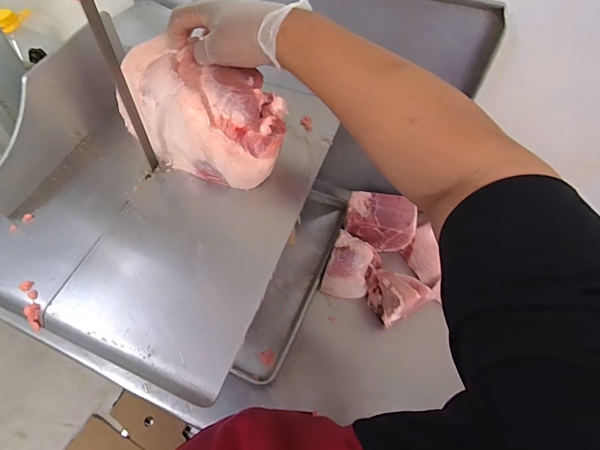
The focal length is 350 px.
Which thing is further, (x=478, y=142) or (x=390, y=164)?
(x=390, y=164)

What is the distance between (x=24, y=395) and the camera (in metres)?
1.230

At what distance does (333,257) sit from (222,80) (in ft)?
1.400

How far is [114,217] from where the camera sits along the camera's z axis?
383 mm

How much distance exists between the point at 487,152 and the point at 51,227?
43.9 centimetres

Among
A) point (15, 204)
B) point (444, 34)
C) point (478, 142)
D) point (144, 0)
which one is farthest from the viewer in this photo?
point (144, 0)

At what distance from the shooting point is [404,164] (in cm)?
32.6

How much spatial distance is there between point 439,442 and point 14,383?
1.562 meters

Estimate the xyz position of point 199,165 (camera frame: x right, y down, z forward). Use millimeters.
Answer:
(-117, -69, 398)

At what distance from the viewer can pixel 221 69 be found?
38.2 centimetres

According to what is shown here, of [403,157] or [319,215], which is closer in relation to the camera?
[403,157]

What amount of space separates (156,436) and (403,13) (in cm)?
146.2

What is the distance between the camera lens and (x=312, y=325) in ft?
2.333

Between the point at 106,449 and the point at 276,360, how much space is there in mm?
1008

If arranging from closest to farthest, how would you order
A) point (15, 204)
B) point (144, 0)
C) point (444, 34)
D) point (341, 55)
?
point (341, 55), point (15, 204), point (444, 34), point (144, 0)

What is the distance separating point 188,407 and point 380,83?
585 millimetres

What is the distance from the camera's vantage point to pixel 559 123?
806mm

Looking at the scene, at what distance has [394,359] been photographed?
2.262 ft

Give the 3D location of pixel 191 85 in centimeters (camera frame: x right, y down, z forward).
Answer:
(-11.6, -14.9, 36.6)

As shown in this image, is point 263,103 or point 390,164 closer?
point 390,164

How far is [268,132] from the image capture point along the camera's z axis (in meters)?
0.371

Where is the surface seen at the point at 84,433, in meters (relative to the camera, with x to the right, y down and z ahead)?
(-0.777, 0.750, 1.195)

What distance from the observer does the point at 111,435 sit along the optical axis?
3.979ft
